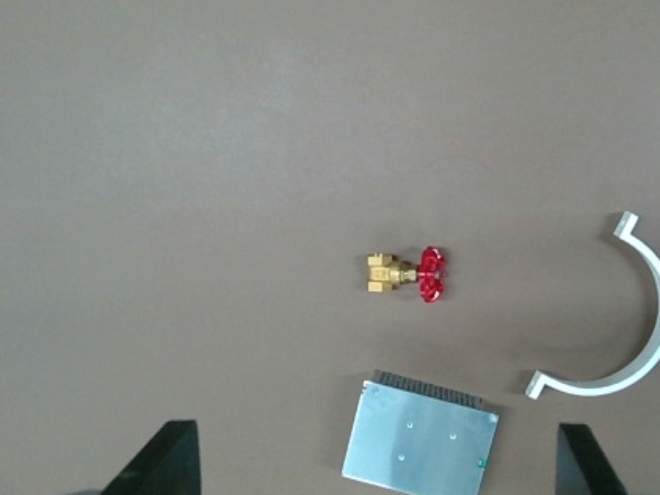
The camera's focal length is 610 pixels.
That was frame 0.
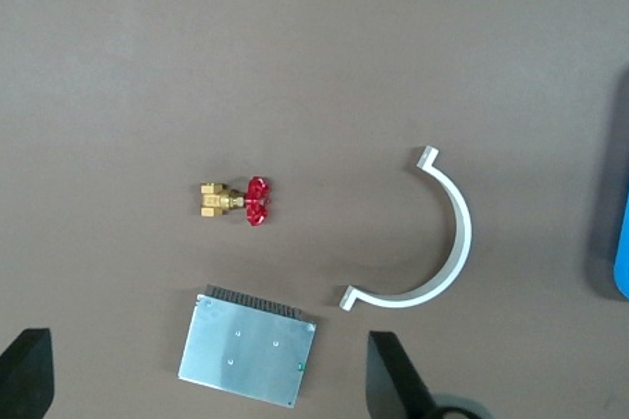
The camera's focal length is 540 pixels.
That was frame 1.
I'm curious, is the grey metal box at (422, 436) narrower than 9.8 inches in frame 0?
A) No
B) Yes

B) Yes

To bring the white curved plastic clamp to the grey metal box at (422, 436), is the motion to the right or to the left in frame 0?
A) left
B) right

A) left

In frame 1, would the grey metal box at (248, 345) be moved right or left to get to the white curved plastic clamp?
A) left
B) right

B) right

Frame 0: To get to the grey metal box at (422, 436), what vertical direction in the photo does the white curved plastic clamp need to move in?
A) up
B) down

B) down

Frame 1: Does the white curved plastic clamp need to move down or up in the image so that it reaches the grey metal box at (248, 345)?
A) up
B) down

B) down

